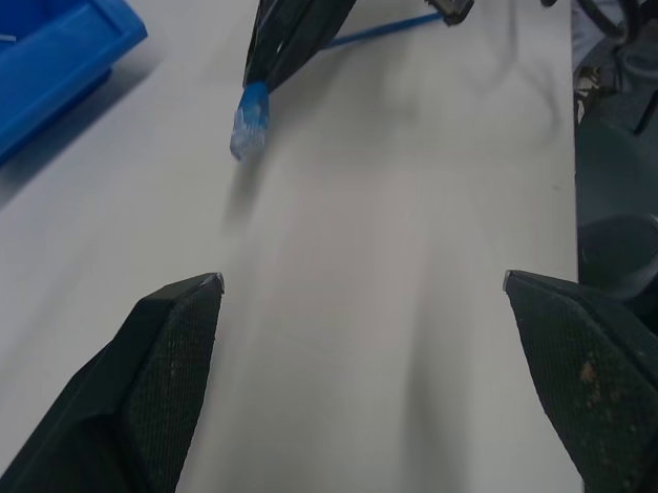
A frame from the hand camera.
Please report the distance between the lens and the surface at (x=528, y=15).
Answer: Roughly 28.0 cm.
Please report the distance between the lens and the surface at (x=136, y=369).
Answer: Roughly 6.2 cm.
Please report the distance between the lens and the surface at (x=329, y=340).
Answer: Roughly 15.2 cm.
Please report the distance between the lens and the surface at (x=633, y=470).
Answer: Roughly 6.0 cm.
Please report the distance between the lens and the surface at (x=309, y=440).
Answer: Roughly 13.1 cm.
